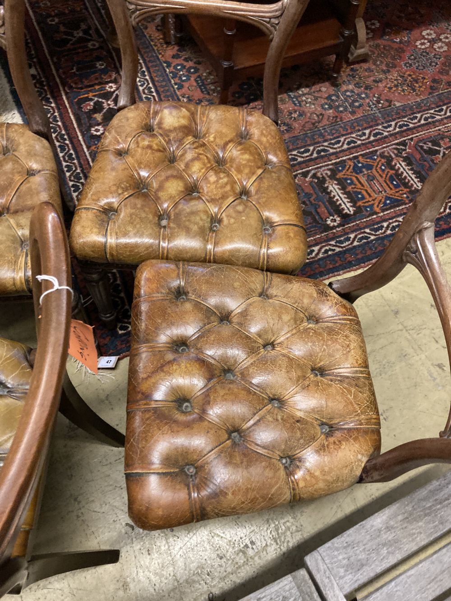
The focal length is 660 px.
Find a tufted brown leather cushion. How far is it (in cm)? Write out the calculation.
Pixel: (242, 392)
Edges: (152, 528), (316, 282)
Span in pixels = sqrt((316 - 152)^2 + (528 - 282)^2) = 296 px
Actual span: about 54.5 cm
Distance from the camera = focal length * actual span / span in pixels = 660 * 54.5 / 296 = 121.5 cm
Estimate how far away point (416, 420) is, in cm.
167.5
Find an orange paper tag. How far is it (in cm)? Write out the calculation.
Pixel: (83, 344)
Edges: (75, 319), (95, 373)
Span in pixels = sqrt((95 - 75)^2 + (373 - 319)^2) = 58 px
Actual span: about 10.5 cm
Distance from the camera = focal length * actual span / span in pixels = 660 * 10.5 / 58 = 119.5 cm
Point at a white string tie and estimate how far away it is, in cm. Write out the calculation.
Pixel: (55, 286)
Edges: (36, 279), (73, 290)
Span in pixels = sqrt((73 - 36)^2 + (290 - 279)^2) = 39 px
Actual span: about 5.4 cm
Distance from the camera = focal length * actual span / span in pixels = 660 * 5.4 / 39 = 91.4 cm
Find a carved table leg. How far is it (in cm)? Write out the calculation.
Pixel: (227, 60)
Edges: (223, 104), (231, 18)
Span in pixels = sqrt((231 - 223)^2 + (104 - 18)^2) = 86 px
Actual span: about 25.9 cm
Distance from the camera = focal length * actual span / span in pixels = 660 * 25.9 / 86 = 198.8 cm
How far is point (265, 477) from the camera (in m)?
1.149
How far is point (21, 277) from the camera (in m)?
1.355
